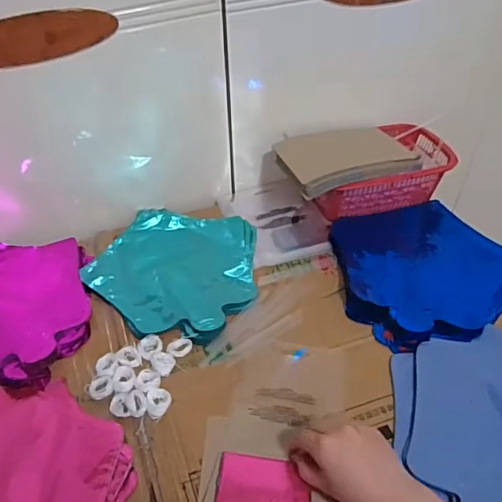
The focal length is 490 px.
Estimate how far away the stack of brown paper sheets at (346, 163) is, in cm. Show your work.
Edges: (299, 188), (417, 153)
Actual size: about 18.0 cm
Apparent size = sqrt((417 - 299)^2 + (188 - 153)^2) = 123 px
Depth = focal length * actual size / apparent size = 490 * 18.0 / 123 = 71.7 cm
